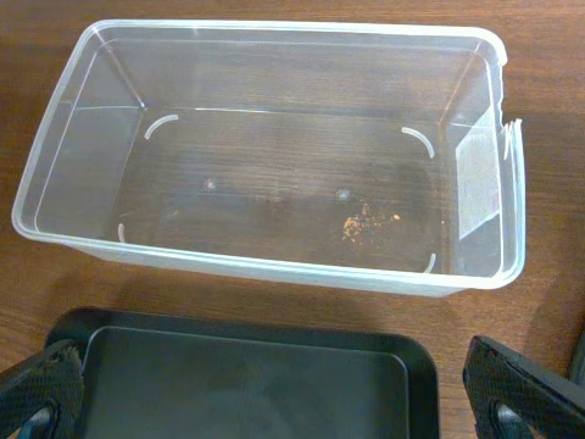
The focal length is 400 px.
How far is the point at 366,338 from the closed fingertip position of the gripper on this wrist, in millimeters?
208

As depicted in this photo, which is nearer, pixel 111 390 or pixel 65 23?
pixel 111 390

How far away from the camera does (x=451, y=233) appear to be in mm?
322

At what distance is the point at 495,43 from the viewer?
272 mm

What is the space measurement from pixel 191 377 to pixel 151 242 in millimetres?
119

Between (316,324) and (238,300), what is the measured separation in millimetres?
65

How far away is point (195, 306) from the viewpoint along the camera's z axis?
0.318 metres

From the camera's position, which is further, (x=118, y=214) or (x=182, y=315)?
(x=118, y=214)

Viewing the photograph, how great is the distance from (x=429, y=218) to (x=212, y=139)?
20.8cm

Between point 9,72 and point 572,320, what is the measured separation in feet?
1.938

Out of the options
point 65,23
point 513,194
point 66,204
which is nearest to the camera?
point 513,194

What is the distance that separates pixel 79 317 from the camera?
0.292m

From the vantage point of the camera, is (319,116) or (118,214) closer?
(118,214)

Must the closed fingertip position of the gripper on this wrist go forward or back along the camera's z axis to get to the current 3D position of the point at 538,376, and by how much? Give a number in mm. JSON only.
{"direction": "back", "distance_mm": 19}

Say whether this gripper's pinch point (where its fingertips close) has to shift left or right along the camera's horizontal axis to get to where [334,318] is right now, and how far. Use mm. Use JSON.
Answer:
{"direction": "right", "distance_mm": 37}

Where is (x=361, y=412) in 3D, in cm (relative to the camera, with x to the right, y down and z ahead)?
(4.9, 13.7, 28.1)

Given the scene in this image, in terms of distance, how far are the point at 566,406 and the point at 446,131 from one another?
0.322 metres

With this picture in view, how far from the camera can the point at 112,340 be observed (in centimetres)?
30.9

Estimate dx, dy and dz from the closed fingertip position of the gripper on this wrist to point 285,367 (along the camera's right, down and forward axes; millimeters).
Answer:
(-1, 77, 200)

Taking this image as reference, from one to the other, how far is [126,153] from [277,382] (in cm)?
24.6

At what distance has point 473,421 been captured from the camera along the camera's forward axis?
27.8 centimetres

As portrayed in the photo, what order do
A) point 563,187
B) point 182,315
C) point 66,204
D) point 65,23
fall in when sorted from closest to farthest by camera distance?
point 66,204
point 182,315
point 563,187
point 65,23

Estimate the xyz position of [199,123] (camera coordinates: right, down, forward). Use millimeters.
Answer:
(-91, -93, 381)

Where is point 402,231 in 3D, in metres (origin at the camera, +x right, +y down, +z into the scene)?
(0.091, 0.010, 0.331)

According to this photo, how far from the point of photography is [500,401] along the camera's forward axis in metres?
0.082

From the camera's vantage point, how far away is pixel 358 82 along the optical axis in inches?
13.40

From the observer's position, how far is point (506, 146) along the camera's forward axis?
248 mm
